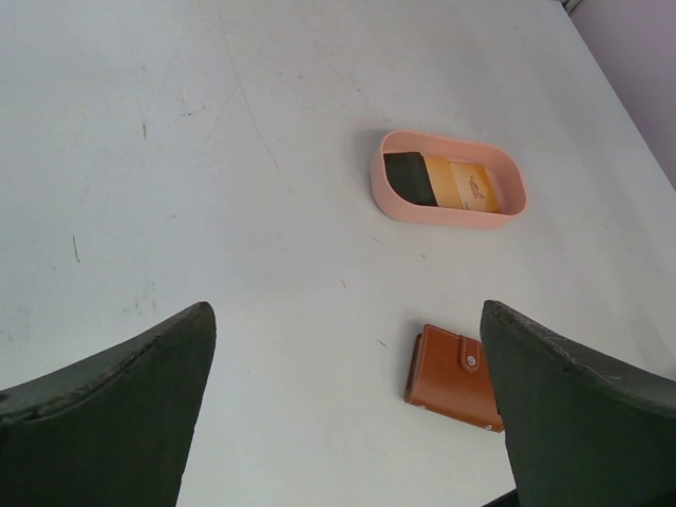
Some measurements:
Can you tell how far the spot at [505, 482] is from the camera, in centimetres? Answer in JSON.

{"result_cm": 43}

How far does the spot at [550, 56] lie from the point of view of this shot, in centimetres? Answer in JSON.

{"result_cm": 76}

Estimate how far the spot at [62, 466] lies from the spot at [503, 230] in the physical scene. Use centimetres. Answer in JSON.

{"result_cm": 55}

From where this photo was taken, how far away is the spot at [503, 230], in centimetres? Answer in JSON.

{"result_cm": 56}

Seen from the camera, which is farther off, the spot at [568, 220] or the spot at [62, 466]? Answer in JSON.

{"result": "spot at [568, 220]"}

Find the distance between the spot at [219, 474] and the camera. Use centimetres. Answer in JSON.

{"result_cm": 35}

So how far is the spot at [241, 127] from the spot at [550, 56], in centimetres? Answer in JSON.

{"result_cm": 57}

